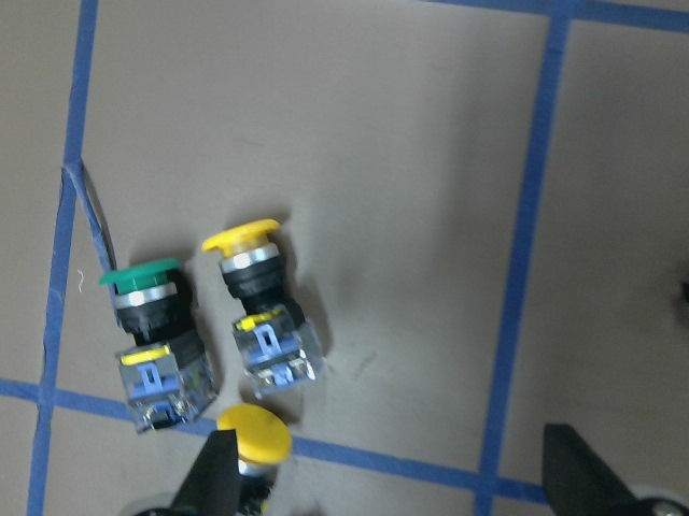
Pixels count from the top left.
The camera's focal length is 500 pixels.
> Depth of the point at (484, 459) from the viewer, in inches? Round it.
About 10 in.
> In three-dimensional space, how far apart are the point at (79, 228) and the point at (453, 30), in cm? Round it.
Roughly 22 cm in a straight line.
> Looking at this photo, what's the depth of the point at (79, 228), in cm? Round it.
It's about 27 cm away.
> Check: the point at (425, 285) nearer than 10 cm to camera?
no
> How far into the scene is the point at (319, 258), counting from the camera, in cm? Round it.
Roughly 26 cm from the viewpoint.
